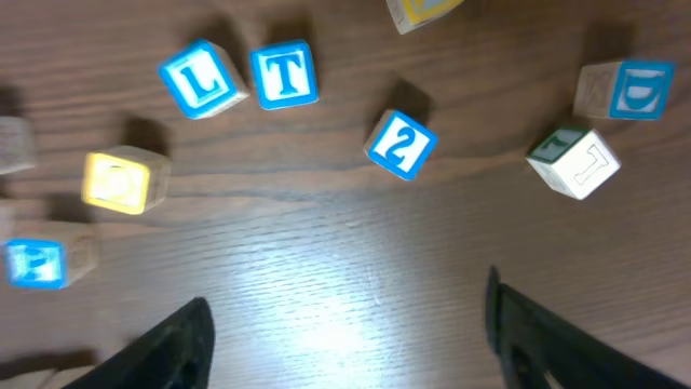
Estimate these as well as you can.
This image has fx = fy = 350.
Looking at this photo, which direction (right or left) should the gripper shift to line up with the yellow cube at (127, 171)?

left

Could you check whether the gripper is right or left of the blue cube at (282, 61) in this image?

right

As seen in the frame, should the yellow cube at (127, 171) be carried up or down to reach the blue cube at (282, 61)?

up

Hey, if I nudge the gripper 210 mm forward, are the fingertips going to end up past the yellow cube at (127, 171)?

yes

